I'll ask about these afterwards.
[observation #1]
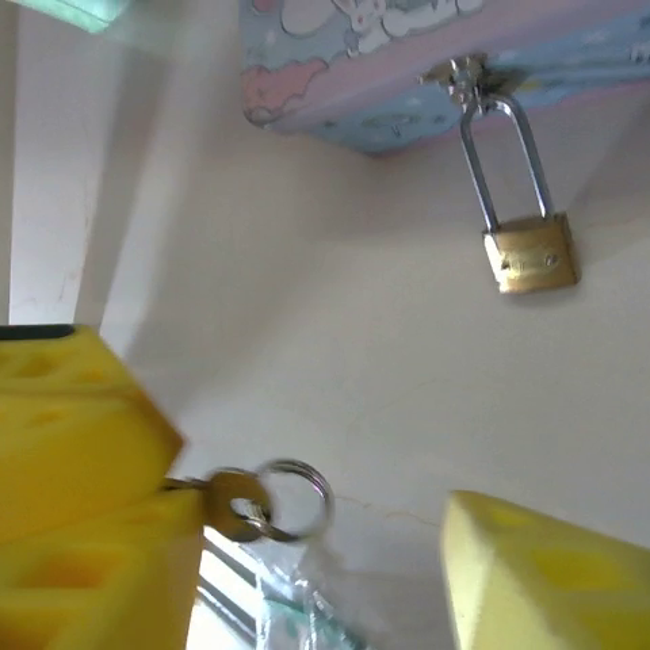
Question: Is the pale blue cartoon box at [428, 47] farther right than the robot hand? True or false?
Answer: true

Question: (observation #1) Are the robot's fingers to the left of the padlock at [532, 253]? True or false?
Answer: true

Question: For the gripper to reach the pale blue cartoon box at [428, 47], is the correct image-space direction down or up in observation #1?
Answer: up

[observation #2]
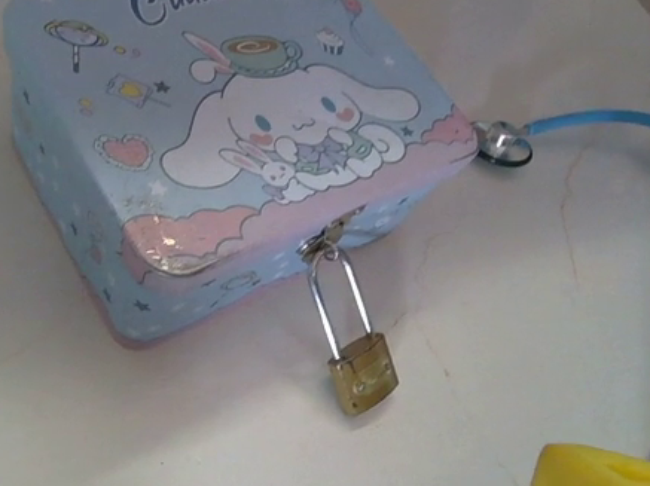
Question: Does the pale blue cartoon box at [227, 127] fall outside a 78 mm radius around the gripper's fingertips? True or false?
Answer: true

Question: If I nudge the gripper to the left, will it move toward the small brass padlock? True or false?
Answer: false

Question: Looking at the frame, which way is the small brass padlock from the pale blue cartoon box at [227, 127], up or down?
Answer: down

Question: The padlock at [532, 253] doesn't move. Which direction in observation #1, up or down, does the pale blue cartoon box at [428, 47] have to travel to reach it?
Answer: down

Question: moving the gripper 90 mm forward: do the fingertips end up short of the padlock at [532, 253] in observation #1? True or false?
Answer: true

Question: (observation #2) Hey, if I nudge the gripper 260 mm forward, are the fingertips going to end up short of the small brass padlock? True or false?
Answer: false

